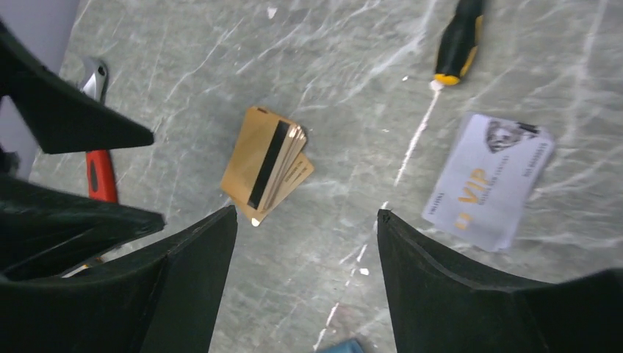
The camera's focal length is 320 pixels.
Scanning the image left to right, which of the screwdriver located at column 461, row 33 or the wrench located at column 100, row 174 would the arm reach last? The screwdriver
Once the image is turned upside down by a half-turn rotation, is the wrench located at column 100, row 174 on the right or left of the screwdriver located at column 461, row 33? Right
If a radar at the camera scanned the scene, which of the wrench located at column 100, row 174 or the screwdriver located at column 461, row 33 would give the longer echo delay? The wrench
